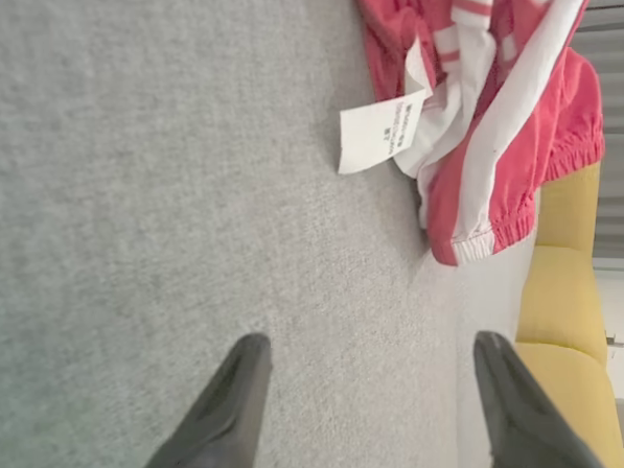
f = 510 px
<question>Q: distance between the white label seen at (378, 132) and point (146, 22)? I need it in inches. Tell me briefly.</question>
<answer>Going straight from the white label seen at (378, 132) to point (146, 22) covers 3.4 in.</answer>
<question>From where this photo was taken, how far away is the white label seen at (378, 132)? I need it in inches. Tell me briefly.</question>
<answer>The z-distance from the camera to the white label seen at (378, 132) is 7.1 in.</answer>
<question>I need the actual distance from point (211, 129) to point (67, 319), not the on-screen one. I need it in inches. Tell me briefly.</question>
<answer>From point (211, 129) to point (67, 319) it is 2.2 in.</answer>
